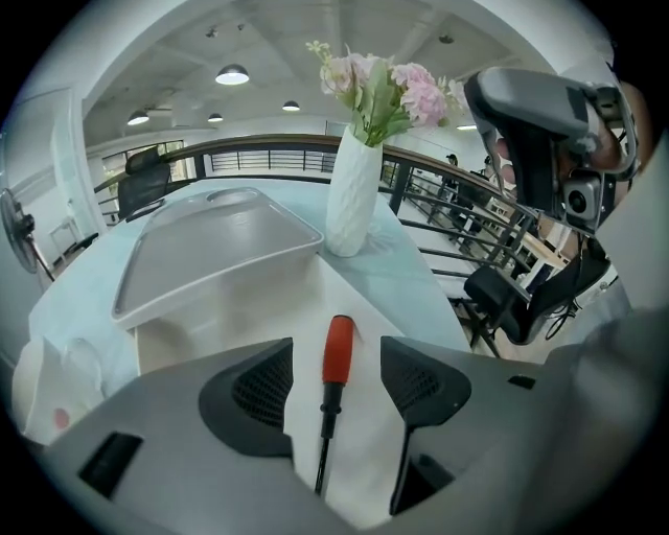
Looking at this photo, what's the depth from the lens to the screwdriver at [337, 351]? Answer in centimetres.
The screwdriver at [337, 351] sits about 12.2 centimetres away.
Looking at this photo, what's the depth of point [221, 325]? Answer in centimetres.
Point [221, 325] sits about 13.4 centimetres away.
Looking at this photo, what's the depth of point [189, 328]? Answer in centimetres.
Point [189, 328] sits about 11.8 centimetres away.
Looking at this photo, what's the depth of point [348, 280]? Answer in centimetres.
Point [348, 280] sits about 23.7 centimetres away.
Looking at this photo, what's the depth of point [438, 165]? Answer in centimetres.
Point [438, 165] sits about 67.8 centimetres away.
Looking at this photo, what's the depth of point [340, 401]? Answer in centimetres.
Point [340, 401] sits about 9.8 centimetres away.
